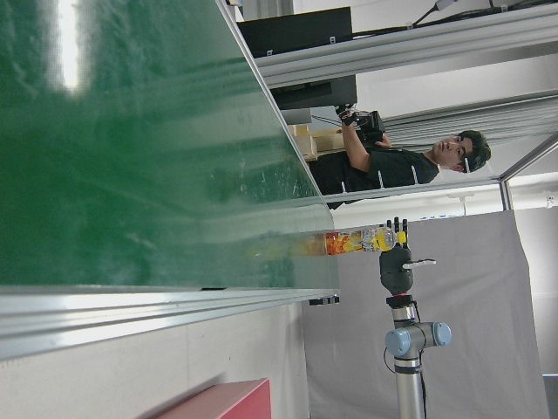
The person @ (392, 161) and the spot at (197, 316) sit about 177.9 cm from each other.
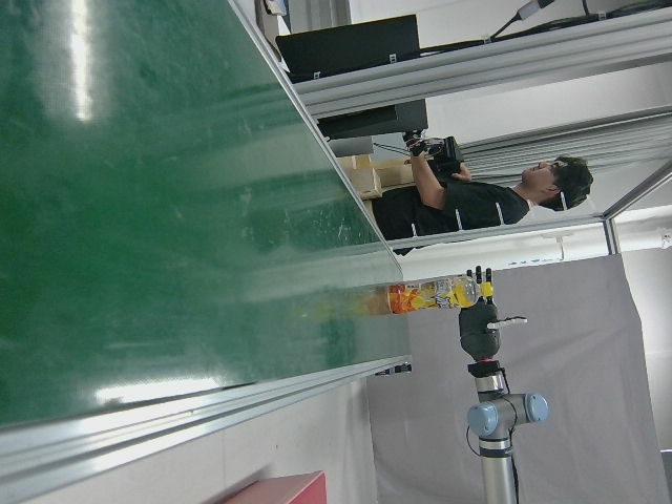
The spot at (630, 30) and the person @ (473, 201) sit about 129.4 cm from each other.
